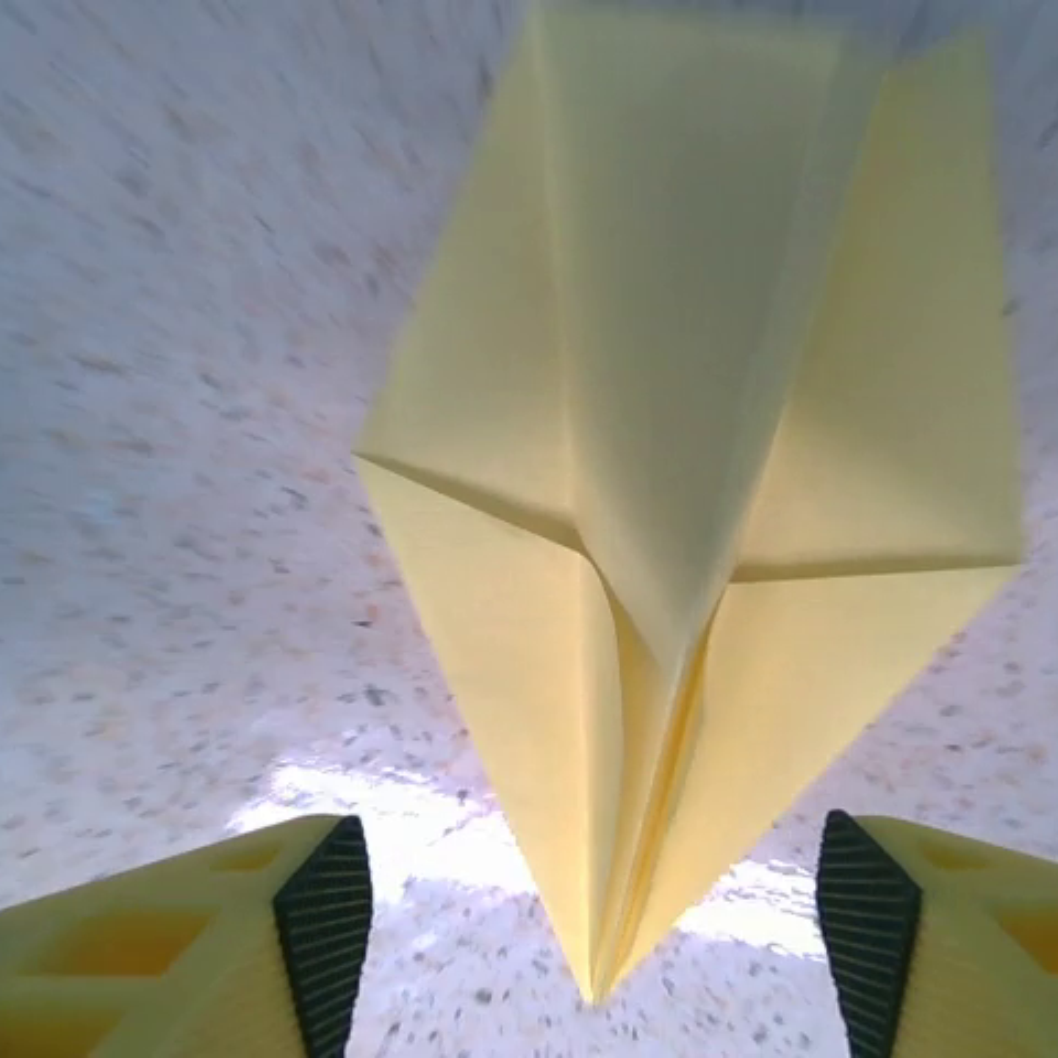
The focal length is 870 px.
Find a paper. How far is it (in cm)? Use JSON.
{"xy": [596, 552], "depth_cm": 17.1}
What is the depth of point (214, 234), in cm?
17.7
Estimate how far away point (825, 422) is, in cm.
16.0
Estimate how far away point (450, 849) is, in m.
0.192
